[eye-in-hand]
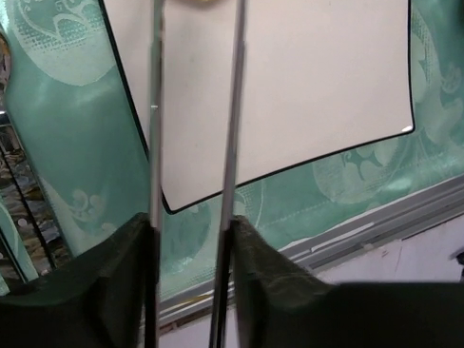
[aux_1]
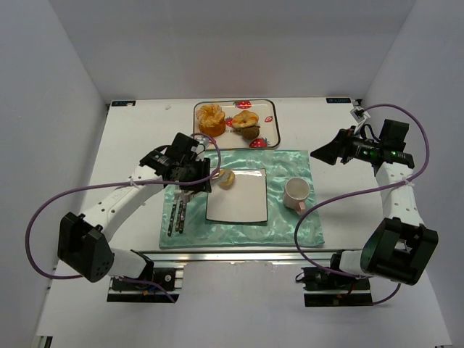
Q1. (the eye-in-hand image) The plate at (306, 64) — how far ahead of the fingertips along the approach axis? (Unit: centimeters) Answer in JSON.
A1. {"result_cm": 15.4}

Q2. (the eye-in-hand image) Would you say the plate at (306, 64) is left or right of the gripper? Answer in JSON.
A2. {"result": "right"}

